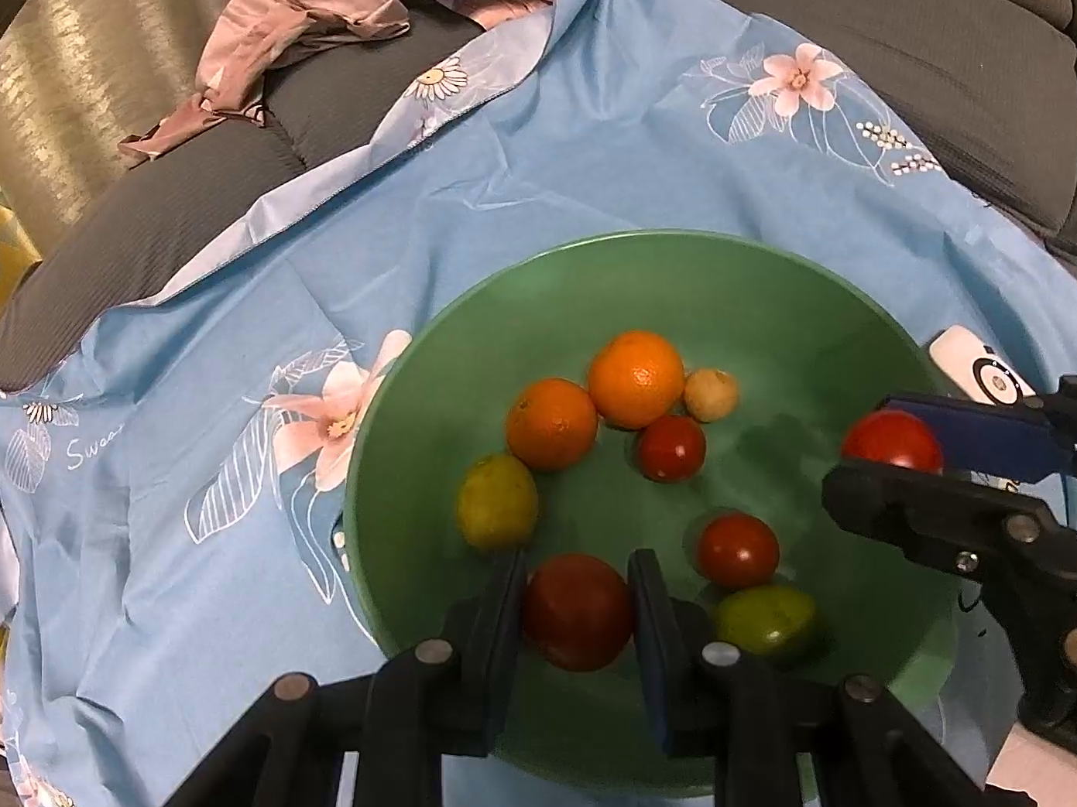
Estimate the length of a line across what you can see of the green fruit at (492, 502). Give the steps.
True span ≈ 3.4 cm
Edge pixels: (456, 511), (537, 493)
Span in the image = √((537 - 456)² + (511 - 493)²) = 83 px
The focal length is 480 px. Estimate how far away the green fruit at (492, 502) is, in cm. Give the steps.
Distance from the camera = focal length · true span / span in the image = 480 · 3.4 / 83 = 19.7 cm
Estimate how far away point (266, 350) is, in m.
0.305
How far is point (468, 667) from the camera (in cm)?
7.4
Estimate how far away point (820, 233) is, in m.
0.301
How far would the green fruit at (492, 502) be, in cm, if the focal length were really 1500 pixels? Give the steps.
Distance from the camera = focal length · true span / span in the image = 1500 · 3.4 / 83 = 61.4 cm
